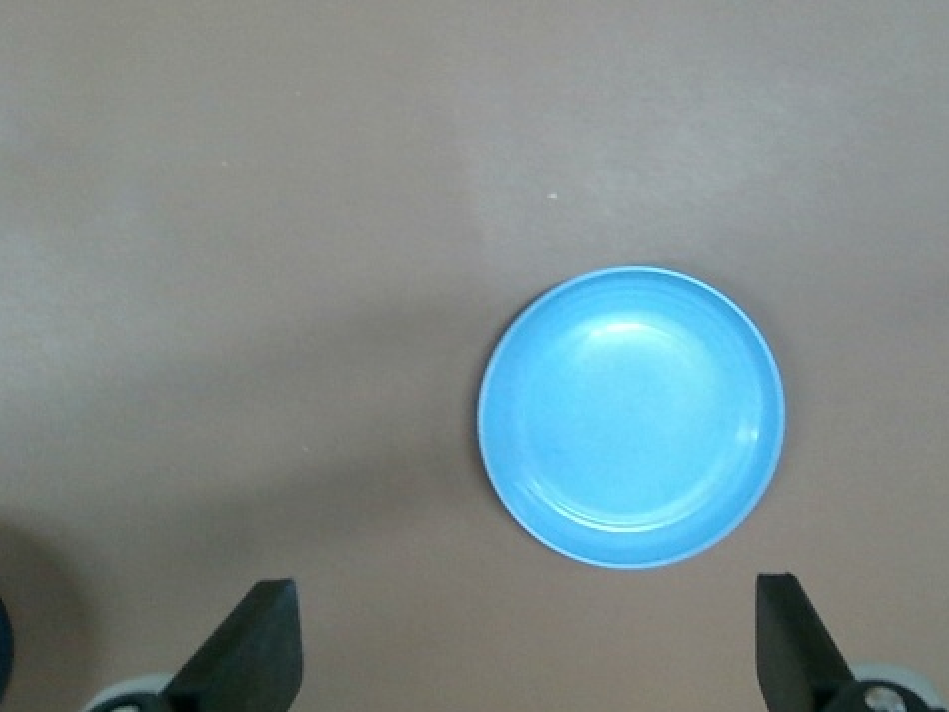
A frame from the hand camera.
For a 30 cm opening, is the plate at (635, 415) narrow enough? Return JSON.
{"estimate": true}

